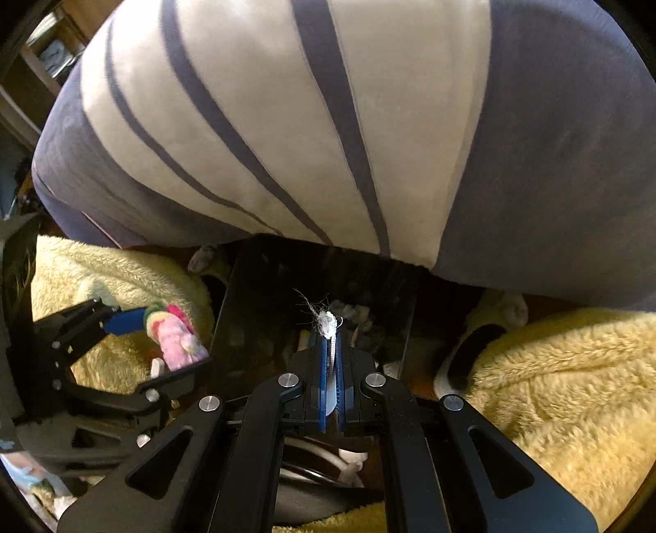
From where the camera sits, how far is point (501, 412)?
163 millimetres

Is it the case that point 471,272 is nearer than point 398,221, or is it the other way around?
point 398,221

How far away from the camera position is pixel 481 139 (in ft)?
0.211

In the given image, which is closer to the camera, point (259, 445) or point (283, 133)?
point (259, 445)

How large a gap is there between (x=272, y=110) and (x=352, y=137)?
31mm

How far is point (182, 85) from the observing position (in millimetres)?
65

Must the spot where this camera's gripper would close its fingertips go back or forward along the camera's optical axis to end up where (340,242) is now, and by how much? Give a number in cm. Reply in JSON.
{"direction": "forward", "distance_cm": 9.2}

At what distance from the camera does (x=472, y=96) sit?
5.0 centimetres

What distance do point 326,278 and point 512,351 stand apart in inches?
12.69

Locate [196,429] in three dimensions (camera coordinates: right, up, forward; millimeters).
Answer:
(-35, -43, 52)

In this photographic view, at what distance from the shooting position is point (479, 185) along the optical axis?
0.291ft

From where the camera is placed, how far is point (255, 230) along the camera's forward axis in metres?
0.256

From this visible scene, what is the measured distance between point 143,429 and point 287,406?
0.071 metres

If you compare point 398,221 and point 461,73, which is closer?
point 461,73

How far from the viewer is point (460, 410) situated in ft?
0.193

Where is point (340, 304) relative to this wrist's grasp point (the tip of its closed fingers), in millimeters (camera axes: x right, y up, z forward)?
(21, -20, 297)

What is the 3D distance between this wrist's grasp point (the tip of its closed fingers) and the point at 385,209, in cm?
7.7

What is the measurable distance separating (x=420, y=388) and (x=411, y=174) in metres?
0.369

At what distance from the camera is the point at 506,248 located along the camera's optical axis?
0.129 meters

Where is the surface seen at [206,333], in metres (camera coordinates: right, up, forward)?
(-0.197, -0.102, 0.370)

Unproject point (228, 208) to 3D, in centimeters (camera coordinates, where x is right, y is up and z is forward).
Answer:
(-7.6, 4.8, 18.1)

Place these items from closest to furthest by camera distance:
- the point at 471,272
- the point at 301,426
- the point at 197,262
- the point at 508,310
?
the point at 301,426, the point at 471,272, the point at 508,310, the point at 197,262

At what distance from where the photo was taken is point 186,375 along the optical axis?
111 mm

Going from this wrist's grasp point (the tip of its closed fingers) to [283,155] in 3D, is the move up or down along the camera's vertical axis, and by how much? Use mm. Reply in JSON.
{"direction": "up", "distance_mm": 87}

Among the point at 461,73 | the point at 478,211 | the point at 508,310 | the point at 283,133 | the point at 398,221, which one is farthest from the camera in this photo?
the point at 508,310

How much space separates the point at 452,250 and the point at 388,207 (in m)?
0.064

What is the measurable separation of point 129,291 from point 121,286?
14 mm
